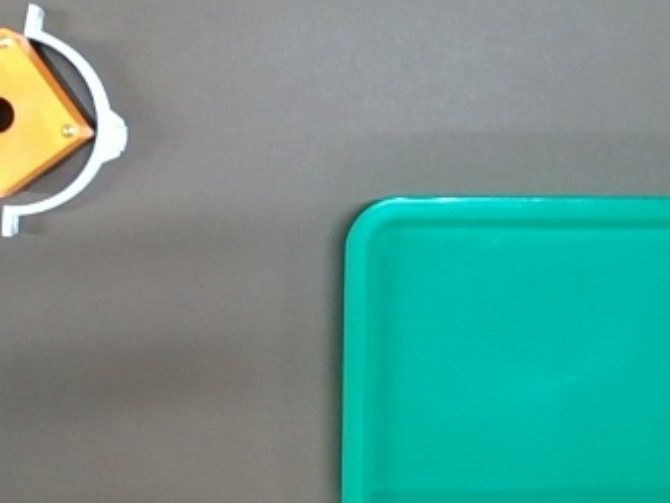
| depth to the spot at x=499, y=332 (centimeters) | 56.6 |
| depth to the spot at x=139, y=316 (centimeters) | 54.4 |
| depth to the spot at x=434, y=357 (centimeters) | 56.5 |
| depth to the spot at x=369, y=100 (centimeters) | 53.6 |
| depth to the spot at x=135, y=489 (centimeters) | 56.2 |
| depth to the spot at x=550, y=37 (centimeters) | 54.0 |
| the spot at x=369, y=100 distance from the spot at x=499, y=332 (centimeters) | 18.7 |
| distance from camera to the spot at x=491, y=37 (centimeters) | 53.7 |
